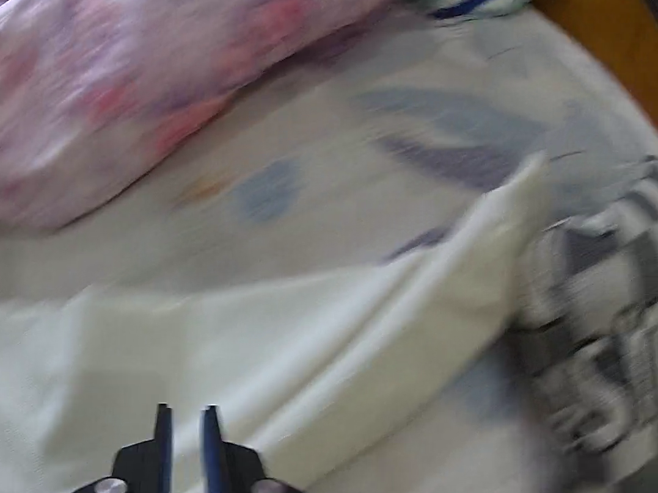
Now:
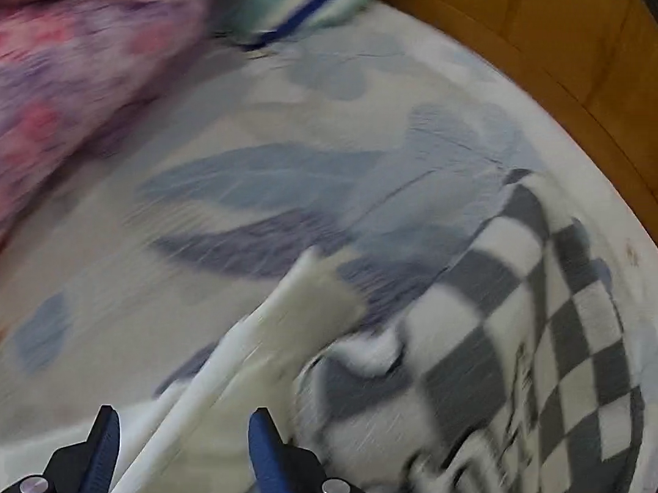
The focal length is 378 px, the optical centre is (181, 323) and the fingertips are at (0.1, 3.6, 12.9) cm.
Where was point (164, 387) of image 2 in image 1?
[399, 253]
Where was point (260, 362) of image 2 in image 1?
[510, 225]
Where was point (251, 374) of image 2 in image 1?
[502, 235]
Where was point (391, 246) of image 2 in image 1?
[562, 194]
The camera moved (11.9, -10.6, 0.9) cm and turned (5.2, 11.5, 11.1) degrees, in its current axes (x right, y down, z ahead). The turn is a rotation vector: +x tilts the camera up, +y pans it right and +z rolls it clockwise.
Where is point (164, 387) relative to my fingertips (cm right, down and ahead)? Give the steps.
Match in image 1: (399, 253)
Lens distortion: too large to triangulate
Depth by eye ≈ 29.2 cm
Right of the camera ≈ -1.3 cm
Down from the camera ≈ 5.1 cm
From the fingertips = (right, down, depth) - fingertips = (-1.3, 5.1, 29.2) - (0.1, 3.6, 12.9) = (-1.4, 1.5, 16.3) cm
Between the fingers? no
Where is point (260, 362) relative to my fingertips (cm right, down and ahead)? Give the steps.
Match in image 1: (510, 225)
Lens distortion: too large to triangulate
Depth by eye ≈ 20.4 cm
Right of the camera = (x - centre x) × depth / focal length = (260 - 181) × 20.4 / 378 = 4.3 cm
Down from the camera = (y - centre y) × depth / focal length = (362 - 323) × 20.4 / 378 = 2.1 cm
From the fingertips = (right, down, depth) - fingertips = (4.3, 2.1, 20.4) - (0.1, 3.6, 12.9) = (4.2, -1.5, 7.5) cm
Between the fingers? no
